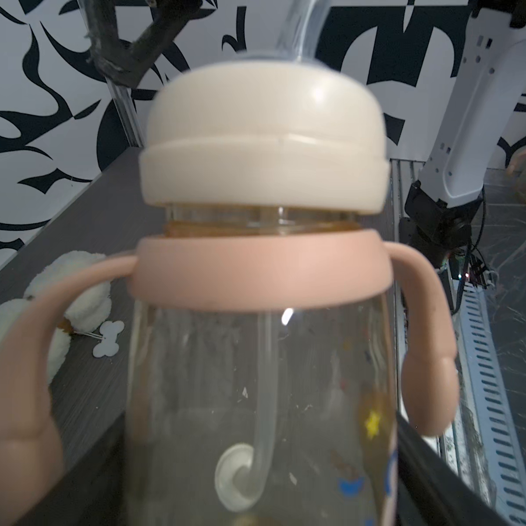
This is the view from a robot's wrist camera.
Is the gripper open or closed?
The gripper is open, with its dark jaws spread apart at the bottom of the view.
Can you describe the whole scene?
A clear bottle with a cream top and two pink handles fills the middle of the view. Behind it are a grey surface, a wall with a black and white pattern, and part of a white robot arm on the right. A fluffy white item lies on the left.
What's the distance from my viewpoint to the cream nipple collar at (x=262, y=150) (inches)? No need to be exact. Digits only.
2
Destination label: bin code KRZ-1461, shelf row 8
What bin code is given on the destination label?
The bin code is KRZ-1461.
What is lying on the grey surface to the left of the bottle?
A fluffy white item with a bone-shaped tag
